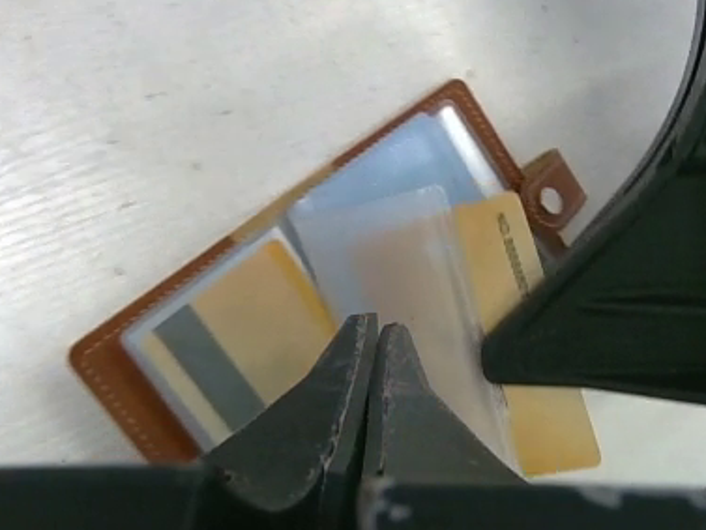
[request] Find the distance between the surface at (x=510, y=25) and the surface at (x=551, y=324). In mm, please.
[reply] Approx. 133 mm.
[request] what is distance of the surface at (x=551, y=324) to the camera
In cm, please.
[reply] Approx. 19.2 cm.
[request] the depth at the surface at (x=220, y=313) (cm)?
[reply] Approx. 22.9 cm.
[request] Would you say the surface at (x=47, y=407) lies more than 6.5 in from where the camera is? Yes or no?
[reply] Yes.
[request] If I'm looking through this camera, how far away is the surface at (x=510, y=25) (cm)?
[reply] Approx. 27.3 cm.
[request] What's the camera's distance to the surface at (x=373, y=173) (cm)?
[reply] Approx. 25.1 cm.
